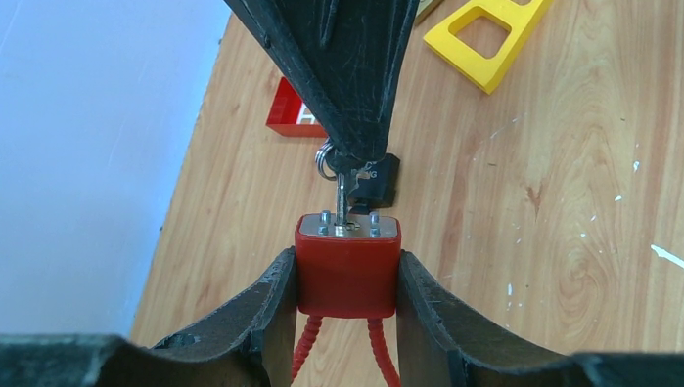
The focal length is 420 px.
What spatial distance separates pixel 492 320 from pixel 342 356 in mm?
142

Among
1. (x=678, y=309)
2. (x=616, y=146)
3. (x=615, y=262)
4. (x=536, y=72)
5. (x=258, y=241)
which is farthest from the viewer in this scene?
(x=258, y=241)

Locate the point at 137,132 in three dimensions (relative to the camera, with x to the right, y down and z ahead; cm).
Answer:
(-28.9, -8.6, 60.7)

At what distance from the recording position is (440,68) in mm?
420

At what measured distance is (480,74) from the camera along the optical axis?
37.3 cm

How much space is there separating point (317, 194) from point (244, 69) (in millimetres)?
267

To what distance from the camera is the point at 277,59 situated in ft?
0.42

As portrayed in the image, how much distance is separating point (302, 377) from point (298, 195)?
7.53 inches

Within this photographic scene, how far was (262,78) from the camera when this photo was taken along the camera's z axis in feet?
1.93

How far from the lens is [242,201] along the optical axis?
53.2 cm

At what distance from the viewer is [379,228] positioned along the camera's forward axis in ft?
0.43

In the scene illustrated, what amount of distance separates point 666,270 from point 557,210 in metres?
0.08

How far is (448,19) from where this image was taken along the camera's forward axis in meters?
0.41

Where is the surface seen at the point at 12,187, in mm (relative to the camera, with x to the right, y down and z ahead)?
(-383, -7, 498)

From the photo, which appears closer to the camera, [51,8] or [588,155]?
[588,155]

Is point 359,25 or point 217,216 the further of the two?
point 217,216

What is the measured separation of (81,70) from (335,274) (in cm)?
56.0

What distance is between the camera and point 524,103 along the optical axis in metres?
0.36

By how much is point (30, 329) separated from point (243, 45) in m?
0.47

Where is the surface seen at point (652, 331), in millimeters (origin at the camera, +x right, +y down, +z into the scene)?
(198, 88, 258)

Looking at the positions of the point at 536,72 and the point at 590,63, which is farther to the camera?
the point at 536,72

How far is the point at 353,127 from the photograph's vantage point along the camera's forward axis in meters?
0.13

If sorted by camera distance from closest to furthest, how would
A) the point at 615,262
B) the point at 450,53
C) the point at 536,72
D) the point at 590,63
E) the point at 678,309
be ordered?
the point at 678,309 < the point at 615,262 < the point at 590,63 < the point at 536,72 < the point at 450,53
